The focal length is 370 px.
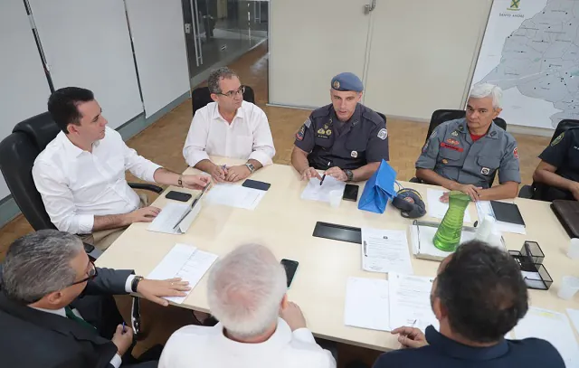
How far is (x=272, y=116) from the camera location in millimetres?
5113

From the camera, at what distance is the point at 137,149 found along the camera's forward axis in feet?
13.8

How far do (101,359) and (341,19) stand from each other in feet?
14.7

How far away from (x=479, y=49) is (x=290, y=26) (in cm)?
234

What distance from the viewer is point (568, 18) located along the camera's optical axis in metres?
4.00

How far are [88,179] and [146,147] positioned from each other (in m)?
2.37

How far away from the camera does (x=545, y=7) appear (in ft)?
13.1

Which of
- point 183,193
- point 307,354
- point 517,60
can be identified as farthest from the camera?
point 517,60

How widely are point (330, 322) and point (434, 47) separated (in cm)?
422

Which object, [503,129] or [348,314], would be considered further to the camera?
[503,129]

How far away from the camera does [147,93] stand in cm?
461

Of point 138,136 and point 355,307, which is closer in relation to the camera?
point 355,307

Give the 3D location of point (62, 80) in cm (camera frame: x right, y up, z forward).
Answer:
(-205, 94, 333)

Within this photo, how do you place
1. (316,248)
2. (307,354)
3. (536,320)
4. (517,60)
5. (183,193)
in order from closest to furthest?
(307,354)
(536,320)
(316,248)
(183,193)
(517,60)

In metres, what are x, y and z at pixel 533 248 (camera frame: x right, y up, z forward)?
(1.06, -0.28, 1.59)

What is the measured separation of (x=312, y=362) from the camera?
100 cm

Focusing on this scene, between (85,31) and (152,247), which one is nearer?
(152,247)

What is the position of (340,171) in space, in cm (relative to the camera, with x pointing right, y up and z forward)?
(29, 7, 208)

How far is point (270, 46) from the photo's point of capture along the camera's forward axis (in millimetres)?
5020

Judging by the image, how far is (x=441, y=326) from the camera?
3.27 feet

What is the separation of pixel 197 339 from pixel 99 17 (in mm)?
3780

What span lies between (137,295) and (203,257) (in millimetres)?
292

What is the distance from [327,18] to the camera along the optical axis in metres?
4.68
